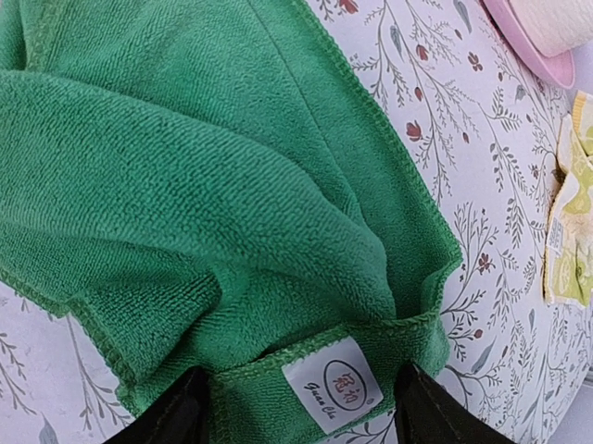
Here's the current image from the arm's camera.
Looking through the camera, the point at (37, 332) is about 8.4 cm away.
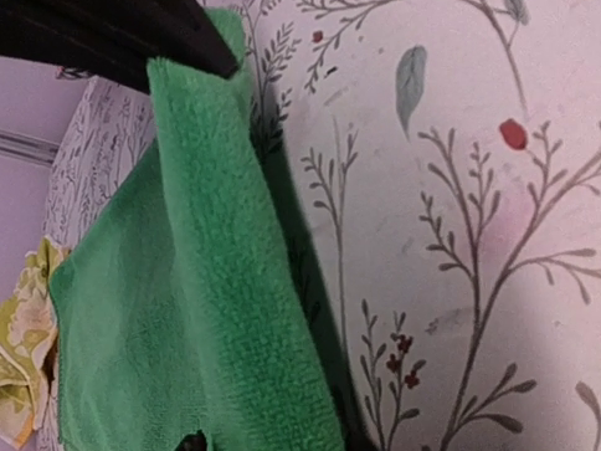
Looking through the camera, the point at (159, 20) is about 9.3 cm away.
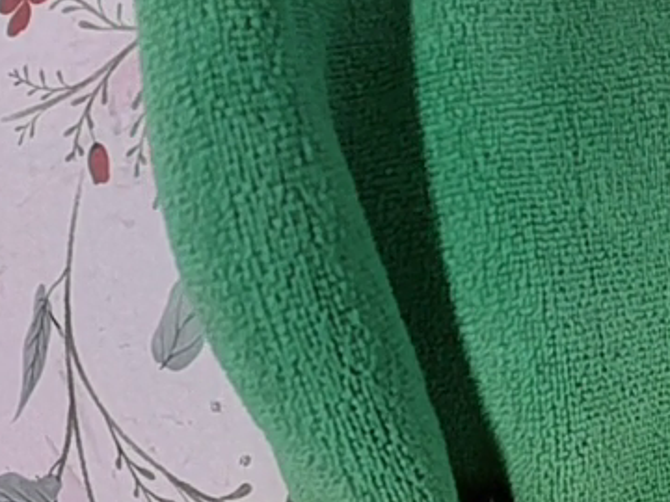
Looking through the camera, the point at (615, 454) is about 8.5 cm away.
